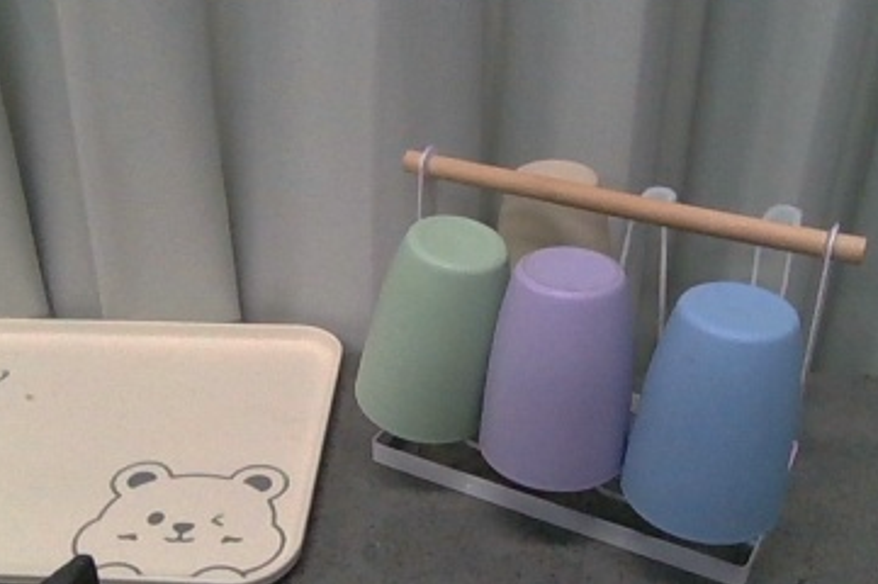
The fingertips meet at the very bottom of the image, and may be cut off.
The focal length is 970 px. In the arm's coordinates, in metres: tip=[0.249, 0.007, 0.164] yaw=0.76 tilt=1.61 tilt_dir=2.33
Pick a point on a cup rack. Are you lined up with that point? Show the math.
Cup rack: at (597, 512)
Spot straight below the gripper: below the picture
Error right in the picture: about 0.090 m
Error up in the picture: about 0.353 m
Picture right, in the arm's axes = (cos(yaw), sin(yaw)) = (cos(0.76), sin(0.76)) = (0.725, 0.689)
Picture up, in the arm's axes = (-sin(yaw), cos(yaw)) = (-0.689, 0.725)
Move = error right * picture right + error up * picture up = 0.090 * (0.725, 0.689) + 0.353 * (-0.689, 0.725) = (-0.178, 0.318) m
Goal = tip + move = (0.249, 0.007) + (-0.178, 0.318) = (0.071, 0.325) m
Distance to move = sqrt((-0.178)^2 + 0.318^2) = 0.364 m
Lined up (within 0.02 m)? 0.364 >= 0.02, so no
